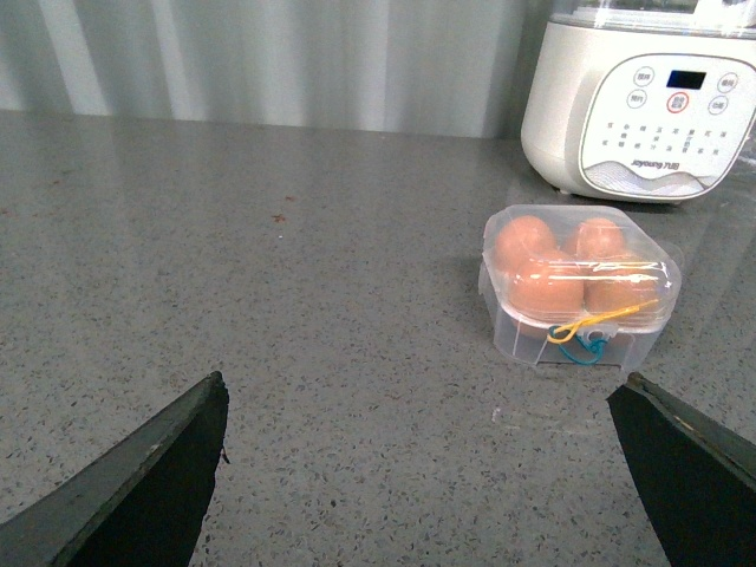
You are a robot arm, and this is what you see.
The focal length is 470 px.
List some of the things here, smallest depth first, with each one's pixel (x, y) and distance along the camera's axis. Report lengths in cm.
- clear plastic container: [558, 284], 25.2 cm
- blue rubber band: [595, 346], 25.5 cm
- white kitchen appliance: [653, 100], 42.6 cm

